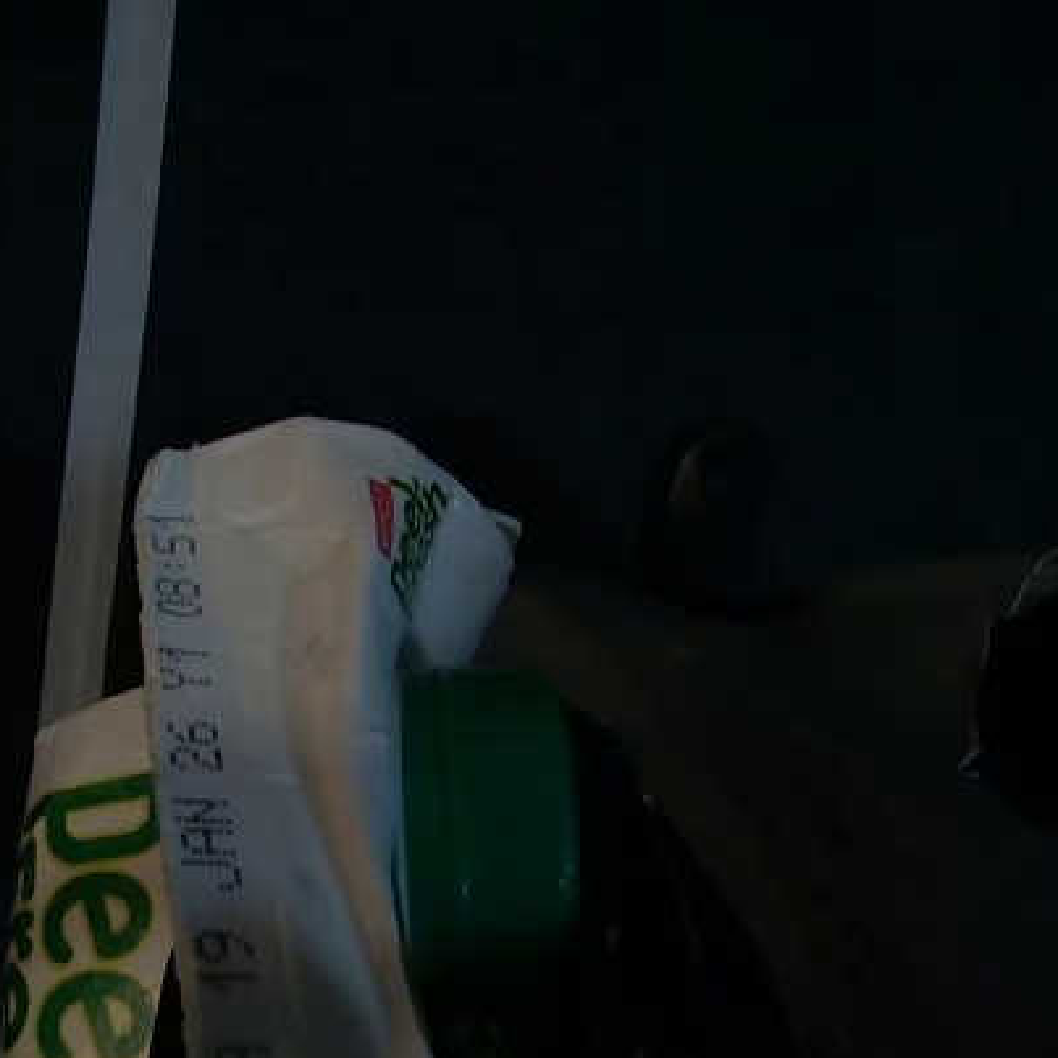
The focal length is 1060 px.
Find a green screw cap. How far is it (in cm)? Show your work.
Pixel: (484, 739)
Opposite edges: (405, 829), (576, 829)
Span in pixels = 576 - 405 = 171 px
True span: about 1.2 cm
Distance from the camera = focal length * true span / span in pixels = 1060 * 1.2 / 171 = 7.4 cm
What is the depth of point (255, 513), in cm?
8.2
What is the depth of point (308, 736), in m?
0.074
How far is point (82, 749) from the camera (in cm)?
10.2
